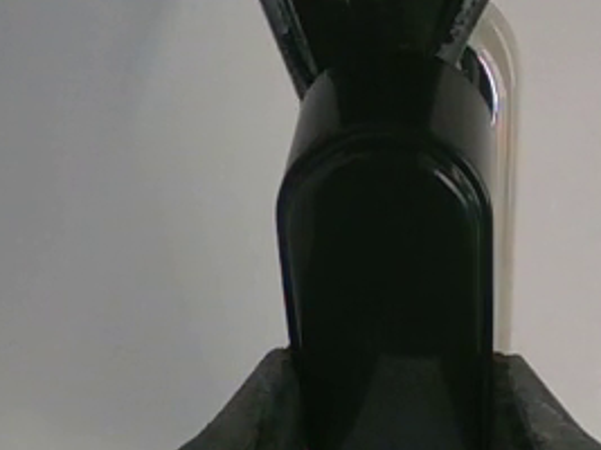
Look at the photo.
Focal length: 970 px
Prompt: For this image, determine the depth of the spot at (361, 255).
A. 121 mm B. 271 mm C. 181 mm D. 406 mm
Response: A. 121 mm

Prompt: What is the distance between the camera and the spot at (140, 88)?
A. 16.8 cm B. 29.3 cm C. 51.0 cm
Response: B. 29.3 cm

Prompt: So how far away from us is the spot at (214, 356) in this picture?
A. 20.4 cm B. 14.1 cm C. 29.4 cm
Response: C. 29.4 cm

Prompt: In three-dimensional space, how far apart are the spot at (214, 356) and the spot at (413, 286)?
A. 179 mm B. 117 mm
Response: A. 179 mm

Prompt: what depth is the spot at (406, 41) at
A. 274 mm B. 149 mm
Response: B. 149 mm

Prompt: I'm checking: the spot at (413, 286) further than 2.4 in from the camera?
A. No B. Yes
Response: B. Yes

